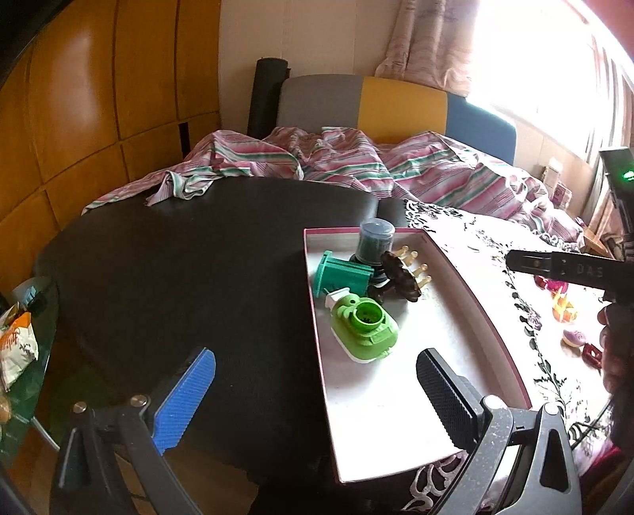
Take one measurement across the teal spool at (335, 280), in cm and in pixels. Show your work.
Physical size ≈ 6.2 cm
Endpoints: (315, 272), (366, 292)
Apparent size = sqrt((366 - 315)^2 + (292 - 272)^2) = 55 px
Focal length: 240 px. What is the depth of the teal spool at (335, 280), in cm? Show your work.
Distance = focal length * physical size / apparent size = 240 * 6.2 / 55 = 27.1 cm
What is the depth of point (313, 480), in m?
0.138
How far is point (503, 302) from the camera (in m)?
0.290
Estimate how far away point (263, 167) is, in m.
0.652
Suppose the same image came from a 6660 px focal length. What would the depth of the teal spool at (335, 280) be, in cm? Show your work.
Distance = focal length * physical size / apparent size = 6660 * 6.2 / 55 = 750.8 cm
